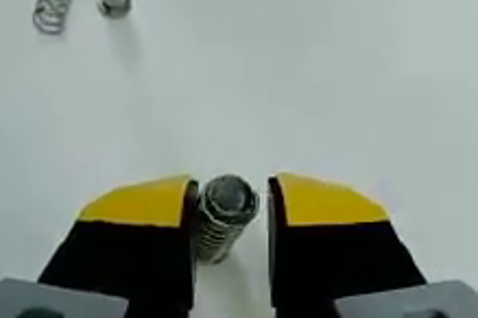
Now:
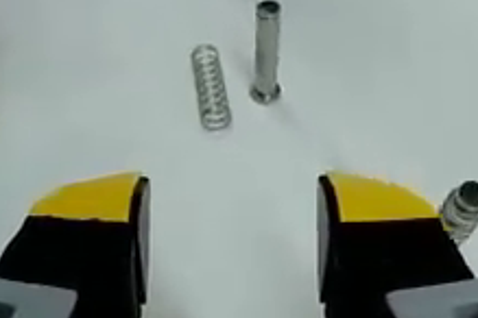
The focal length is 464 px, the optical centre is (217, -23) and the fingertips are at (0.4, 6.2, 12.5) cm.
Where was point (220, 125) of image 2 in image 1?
[54, 29]
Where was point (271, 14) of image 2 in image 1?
out of view
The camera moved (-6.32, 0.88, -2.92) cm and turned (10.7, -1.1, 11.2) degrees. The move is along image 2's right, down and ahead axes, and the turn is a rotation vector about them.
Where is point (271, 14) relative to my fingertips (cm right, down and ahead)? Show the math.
Same point in image 1: out of view, so can't triangulate
Depth by eye ≈ 21.2 cm
Right of the camera = (x − centre x) × depth / focal length = (271 − 217) × 21.2 / 464 = 2.5 cm
Down from the camera = (y − centre y) × depth / focal length = (14 − (-23)) × 21.2 / 464 = 1.7 cm
Offset = (right, down, depth) − fingertips = (2.5, 1.7, 21.2) − (0.4, 6.2, 12.5) = (2.1, -4.5, 8.7) cm
Is that point where the fingertips would close? no
